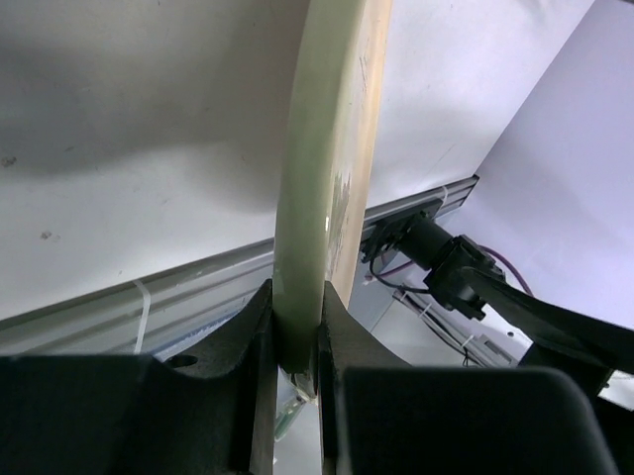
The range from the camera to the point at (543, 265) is 72.4 centimetres.
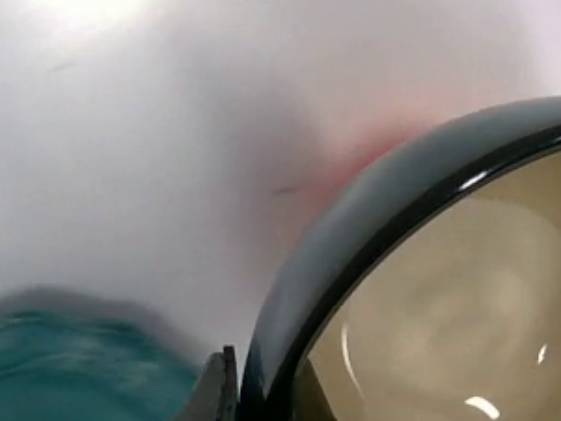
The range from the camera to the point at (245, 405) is 11.5 centimetres.
